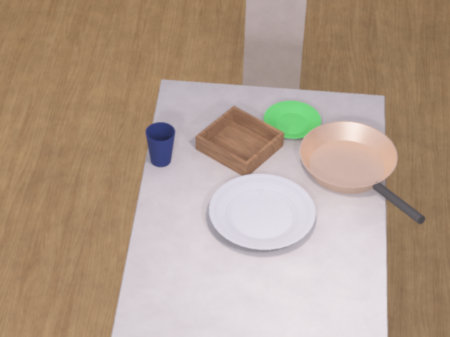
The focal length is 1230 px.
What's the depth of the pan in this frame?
3.06 m

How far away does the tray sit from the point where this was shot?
3.10 m

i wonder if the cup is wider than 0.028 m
Yes

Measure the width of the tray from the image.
0.17 m

